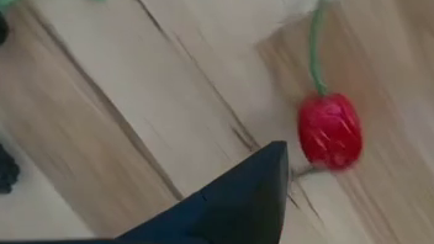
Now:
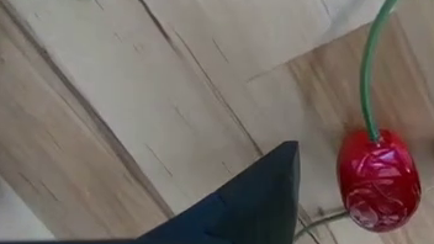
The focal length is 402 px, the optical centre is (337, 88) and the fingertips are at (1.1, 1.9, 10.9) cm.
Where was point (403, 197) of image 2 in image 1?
[349, 142]
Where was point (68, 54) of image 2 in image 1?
[83, 50]
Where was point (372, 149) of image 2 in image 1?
[322, 106]
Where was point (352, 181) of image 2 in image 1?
[308, 133]
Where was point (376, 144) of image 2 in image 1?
[325, 101]
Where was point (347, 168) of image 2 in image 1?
[303, 123]
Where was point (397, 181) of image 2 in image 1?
[342, 128]
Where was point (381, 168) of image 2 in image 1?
[329, 119]
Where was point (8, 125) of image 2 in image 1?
[34, 110]
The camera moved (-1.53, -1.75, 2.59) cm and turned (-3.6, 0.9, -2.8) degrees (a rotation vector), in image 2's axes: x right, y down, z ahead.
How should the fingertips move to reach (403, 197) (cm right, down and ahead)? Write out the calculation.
Same point in image 1: (349, 142)
Lens distortion: small
Corrected for the turn = (349, 142) rotated by (3.6, -0.9, 2.8) degrees = (341, 117)
Disparity in y = 117 - 197 = -80 px
Pixels from centre = 117 - 88 = 29 px
Depth = (focal length × move down - pixels from centre × move ahead) / disparity = (402 × (-1.75) - 29 × 2.59) / (-80) = (-703.5 - 75.11) / (-80) = -778.61 / (-80) = 9.7 cm
Right of the camera = (x - centre x) × depth / focal length = (403 - 337) × 9.7 / 402 = 1.6 cm
Down from the camera = (y - centre y) × depth / focal length = (197 - 88) × 9.7 / 402 = 2.6 cm
Offset = (right, down, depth) - fingertips = (1.6, 2.6, 9.7) - (1.1, 1.9, 10.9) = (0.5, 0.7, -1.2) cm
Between the fingers? yes
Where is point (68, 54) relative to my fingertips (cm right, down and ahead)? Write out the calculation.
Same point in image 1: (83, 50)
Lens distortion: small
Corrected for the turn = (83, 50) rotated by (3.6, -0.9, 2.8) degrees = (75, 11)
Disparity in y = 11 - 54 = -43 px
Pixels from centre = 11 - 88 = -77 px
Depth = (focal length × move down - pixels from centre × move ahead) / disparity = (402 × (-1.75) - (-77) × 2.59) / (-43) = (-703.5 - (-199.43)) / (-43) = -504.07 / (-43) = 11.7 cm
Right of the camera = (x - centre x) × depth / focal length = (68 - 337) × 11.7 / 402 = -7.8 cm
Down from the camera = (y - centre y) × depth / focal length = (54 - 88) × 11.7 / 402 = -1.0 cm
Offset = (right, down, depth) - fingertips = (-7.8, -1.0, 11.7) - (1.1, 1.9, 10.9) = (-8.9, -2.9, 0.8) cm
Between the fingers? no
